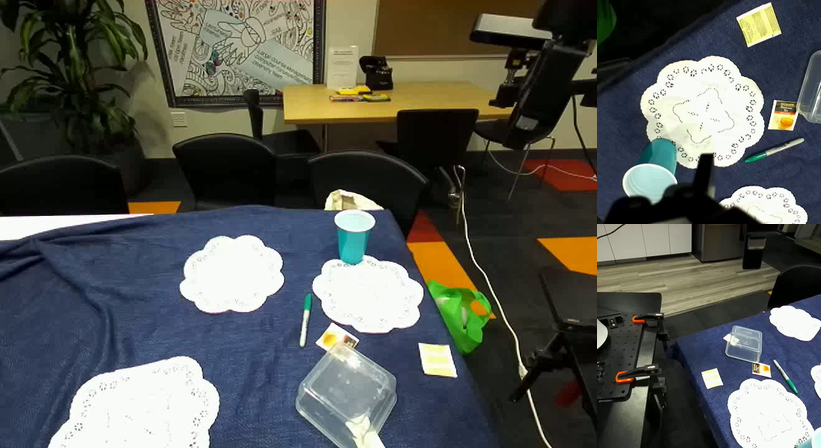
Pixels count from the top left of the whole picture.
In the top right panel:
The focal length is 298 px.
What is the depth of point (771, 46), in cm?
54.2
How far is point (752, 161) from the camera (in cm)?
65.3
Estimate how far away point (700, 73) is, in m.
0.555
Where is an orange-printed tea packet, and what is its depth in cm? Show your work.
Position in the image: (783, 115)
Opposite edges: (782, 130), (784, 100)
Apparent span = √((784 - 782)² + (130 - 100)²) = 30 px
Physical span ≈ 6.3 cm
Distance = focal length · physical span / apparent span = 298 · 6.3 / 30 = 62.6 cm
